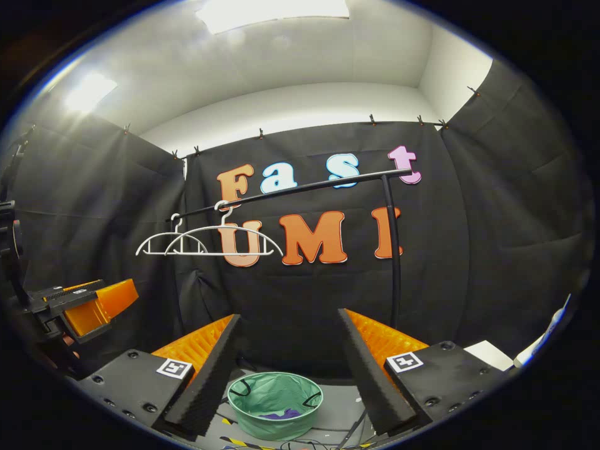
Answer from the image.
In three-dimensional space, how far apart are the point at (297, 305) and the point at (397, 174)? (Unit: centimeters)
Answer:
I'd say 101.1 cm.
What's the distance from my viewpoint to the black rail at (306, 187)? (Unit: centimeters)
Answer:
About 52.0 cm from the camera.
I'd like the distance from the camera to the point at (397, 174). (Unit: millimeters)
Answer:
I'd estimate 401 mm.
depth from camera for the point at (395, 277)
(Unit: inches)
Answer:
Looks like 15.0 in.
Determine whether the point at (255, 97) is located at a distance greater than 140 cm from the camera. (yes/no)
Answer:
yes
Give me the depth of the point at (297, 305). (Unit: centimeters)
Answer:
The depth is 111.6 cm.
